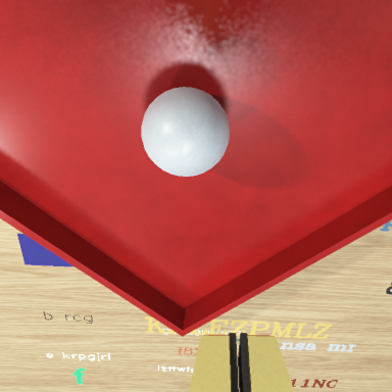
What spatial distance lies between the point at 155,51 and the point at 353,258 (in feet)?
0.637

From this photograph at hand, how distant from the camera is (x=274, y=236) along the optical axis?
26.5 centimetres

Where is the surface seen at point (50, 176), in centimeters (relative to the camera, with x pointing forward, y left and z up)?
(23.9, 8.5, 1.1)

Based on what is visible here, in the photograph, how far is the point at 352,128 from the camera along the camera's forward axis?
0.218 m

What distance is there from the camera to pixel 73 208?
252 millimetres

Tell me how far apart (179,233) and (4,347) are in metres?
0.198

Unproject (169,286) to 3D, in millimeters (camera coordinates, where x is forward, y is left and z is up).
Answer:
(294, 19, -66)

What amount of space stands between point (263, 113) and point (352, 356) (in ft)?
0.837

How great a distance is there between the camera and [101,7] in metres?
0.184

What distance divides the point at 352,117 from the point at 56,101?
0.513ft

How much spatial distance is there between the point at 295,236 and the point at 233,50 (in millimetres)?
129

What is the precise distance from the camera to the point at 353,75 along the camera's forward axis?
20.1 centimetres

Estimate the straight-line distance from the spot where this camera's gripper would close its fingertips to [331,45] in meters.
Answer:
0.153

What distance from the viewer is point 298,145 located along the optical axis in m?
0.224

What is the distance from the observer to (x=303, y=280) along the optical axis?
294 mm

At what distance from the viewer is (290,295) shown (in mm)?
304

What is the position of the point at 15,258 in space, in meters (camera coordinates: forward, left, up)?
(0.283, 0.124, -0.043)

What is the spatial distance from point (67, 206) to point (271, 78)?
0.143 meters

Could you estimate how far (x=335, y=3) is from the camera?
0.594ft
